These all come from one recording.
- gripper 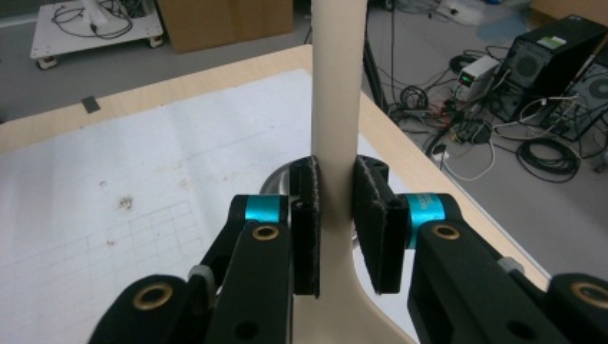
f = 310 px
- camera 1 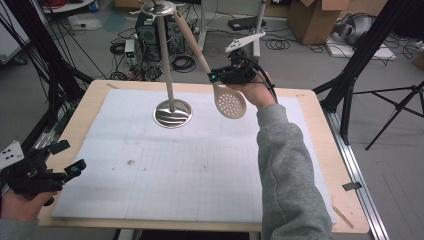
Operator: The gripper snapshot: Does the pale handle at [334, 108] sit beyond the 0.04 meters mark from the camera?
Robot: yes
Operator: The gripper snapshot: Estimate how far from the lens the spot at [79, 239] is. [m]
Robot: It's 0.360 meters away.
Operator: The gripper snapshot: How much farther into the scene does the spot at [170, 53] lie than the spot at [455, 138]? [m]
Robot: 0.396 meters more distance.
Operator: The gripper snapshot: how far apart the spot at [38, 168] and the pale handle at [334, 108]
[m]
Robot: About 0.506 meters, straight-line.
